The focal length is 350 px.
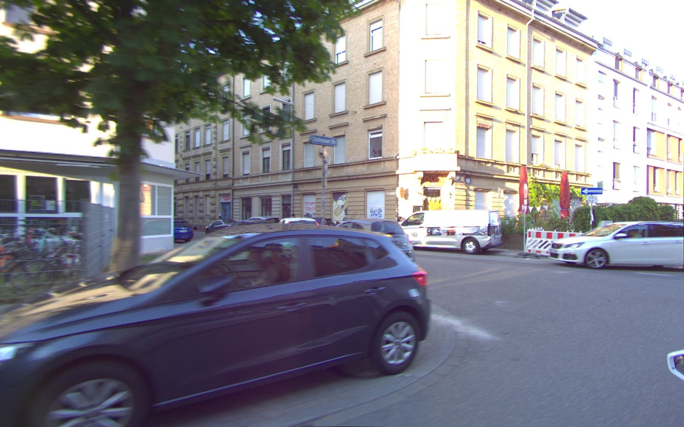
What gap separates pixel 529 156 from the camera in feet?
83.2

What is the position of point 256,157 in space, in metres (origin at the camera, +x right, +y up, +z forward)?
(-7.66, 4.91, 30.63)

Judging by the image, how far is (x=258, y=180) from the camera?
30.2 meters

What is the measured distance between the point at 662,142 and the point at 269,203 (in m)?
41.1

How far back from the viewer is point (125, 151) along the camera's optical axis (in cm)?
422

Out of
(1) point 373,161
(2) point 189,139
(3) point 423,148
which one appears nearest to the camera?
(3) point 423,148

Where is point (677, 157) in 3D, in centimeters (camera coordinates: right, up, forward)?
(3706, 623, 3909)

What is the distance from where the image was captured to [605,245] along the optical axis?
10760 millimetres

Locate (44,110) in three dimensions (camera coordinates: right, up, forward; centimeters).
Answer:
(-360, 122, 421)

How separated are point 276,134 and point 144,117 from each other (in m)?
1.59

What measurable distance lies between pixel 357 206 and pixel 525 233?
11.4m

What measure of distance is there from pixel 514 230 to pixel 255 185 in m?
21.2

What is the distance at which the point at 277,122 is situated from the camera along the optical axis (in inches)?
194

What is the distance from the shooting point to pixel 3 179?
51.8 ft

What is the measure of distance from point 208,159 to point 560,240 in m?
32.2

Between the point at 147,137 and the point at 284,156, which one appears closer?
the point at 147,137

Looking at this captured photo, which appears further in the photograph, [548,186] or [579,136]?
[579,136]

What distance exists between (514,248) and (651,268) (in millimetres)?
6118

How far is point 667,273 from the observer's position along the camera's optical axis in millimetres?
9269

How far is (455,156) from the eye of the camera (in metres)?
21.1

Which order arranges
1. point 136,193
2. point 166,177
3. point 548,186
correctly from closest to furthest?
point 136,193 < point 166,177 < point 548,186

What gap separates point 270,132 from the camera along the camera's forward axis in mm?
4811
